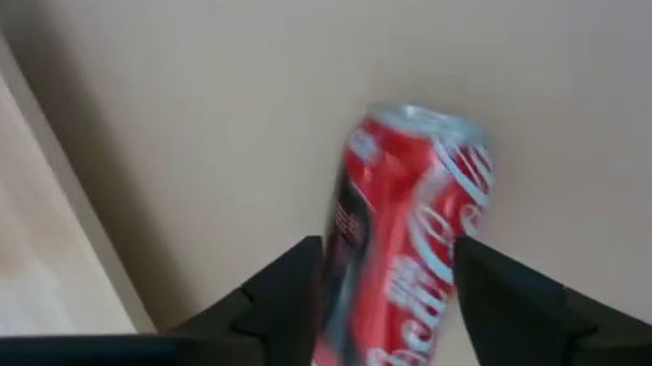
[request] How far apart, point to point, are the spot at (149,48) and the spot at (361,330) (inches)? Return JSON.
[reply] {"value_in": 8.3}
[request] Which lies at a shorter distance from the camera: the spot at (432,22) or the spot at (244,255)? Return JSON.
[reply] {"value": "spot at (432,22)"}
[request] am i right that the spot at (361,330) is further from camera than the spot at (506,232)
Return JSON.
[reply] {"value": false}
